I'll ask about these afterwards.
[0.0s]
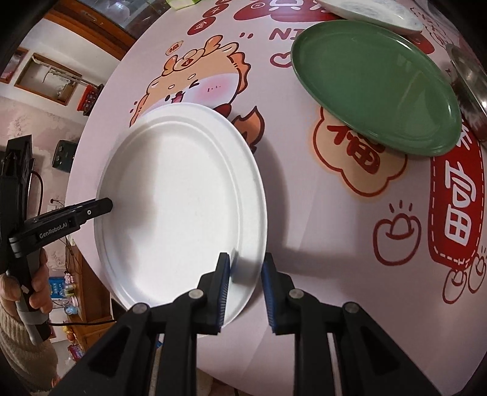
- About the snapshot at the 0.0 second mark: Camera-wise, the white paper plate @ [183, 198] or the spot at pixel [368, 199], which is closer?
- the spot at pixel [368, 199]
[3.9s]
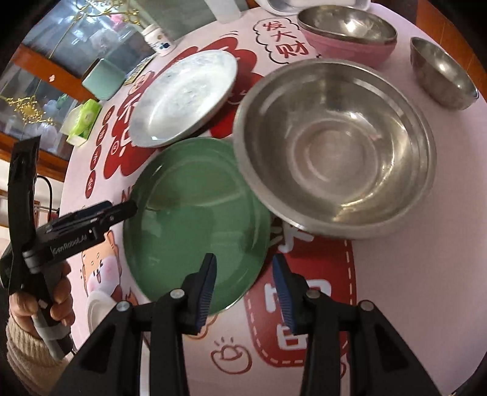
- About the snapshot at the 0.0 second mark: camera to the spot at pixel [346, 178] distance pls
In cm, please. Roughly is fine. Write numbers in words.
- twelve centimetres
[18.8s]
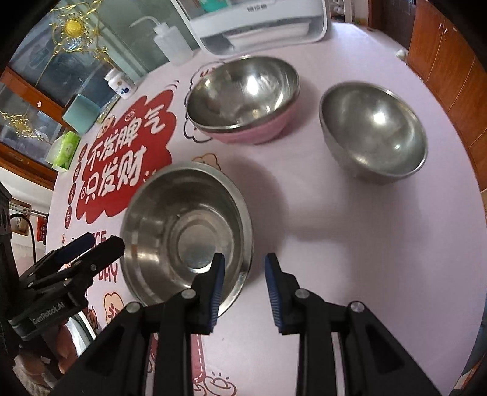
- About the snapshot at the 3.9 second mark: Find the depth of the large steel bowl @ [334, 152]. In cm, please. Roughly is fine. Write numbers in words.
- fifteen centimetres
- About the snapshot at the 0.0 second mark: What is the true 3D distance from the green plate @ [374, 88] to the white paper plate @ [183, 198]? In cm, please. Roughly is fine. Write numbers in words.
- twenty centimetres
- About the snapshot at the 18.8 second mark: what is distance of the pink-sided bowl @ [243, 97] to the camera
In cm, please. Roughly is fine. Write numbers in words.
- nineteen centimetres
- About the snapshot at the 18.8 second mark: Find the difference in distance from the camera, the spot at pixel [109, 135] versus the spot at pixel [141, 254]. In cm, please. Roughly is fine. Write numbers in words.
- sixteen centimetres
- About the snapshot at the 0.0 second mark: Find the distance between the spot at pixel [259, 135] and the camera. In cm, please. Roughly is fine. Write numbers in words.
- fourteen centimetres
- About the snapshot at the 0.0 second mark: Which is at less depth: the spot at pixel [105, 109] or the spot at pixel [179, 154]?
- the spot at pixel [179, 154]
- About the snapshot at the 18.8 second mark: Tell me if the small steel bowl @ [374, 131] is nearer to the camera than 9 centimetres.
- no
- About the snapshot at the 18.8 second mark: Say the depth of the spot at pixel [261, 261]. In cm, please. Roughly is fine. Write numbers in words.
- eighteen centimetres
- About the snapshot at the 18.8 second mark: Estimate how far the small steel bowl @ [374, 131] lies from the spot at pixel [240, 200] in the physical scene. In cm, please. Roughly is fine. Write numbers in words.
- fifteen centimetres
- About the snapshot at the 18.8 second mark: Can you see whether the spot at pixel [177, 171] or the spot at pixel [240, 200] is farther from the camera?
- the spot at pixel [177, 171]
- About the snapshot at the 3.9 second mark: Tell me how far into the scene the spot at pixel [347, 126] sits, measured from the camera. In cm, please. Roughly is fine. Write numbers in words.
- fifteen centimetres
